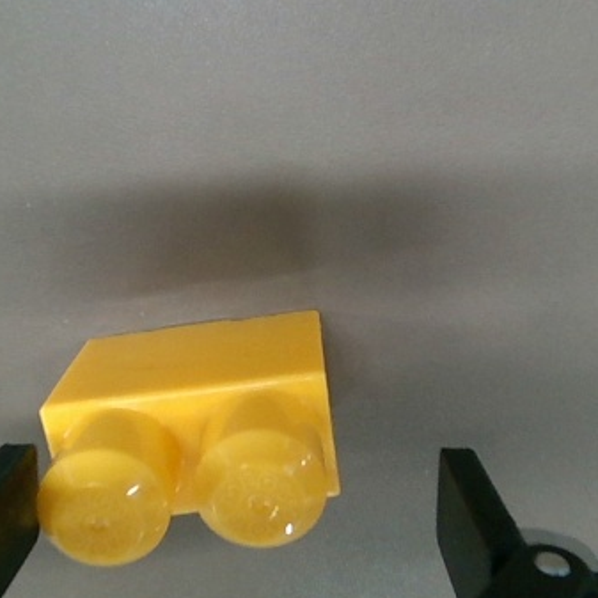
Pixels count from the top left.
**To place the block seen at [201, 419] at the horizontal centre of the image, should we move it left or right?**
right

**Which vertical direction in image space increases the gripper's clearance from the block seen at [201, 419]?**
down

